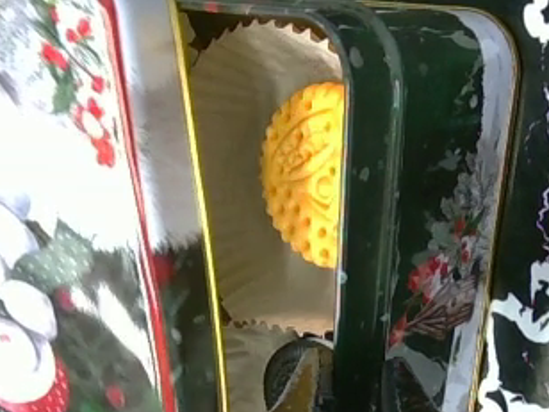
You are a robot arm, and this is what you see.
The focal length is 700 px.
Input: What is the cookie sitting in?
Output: A pleated paper liner inside a tin
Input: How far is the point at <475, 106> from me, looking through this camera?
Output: 0.139 meters.
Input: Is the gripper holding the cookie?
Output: No, the gripper is not holding the cookie.
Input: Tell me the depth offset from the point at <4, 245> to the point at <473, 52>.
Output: -0.036 meters.
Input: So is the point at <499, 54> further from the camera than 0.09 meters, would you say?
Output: Yes.
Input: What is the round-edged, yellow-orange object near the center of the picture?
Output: It is a cookie with a pattern pressed into its surface.
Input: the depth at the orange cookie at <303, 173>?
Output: 0.178 meters.
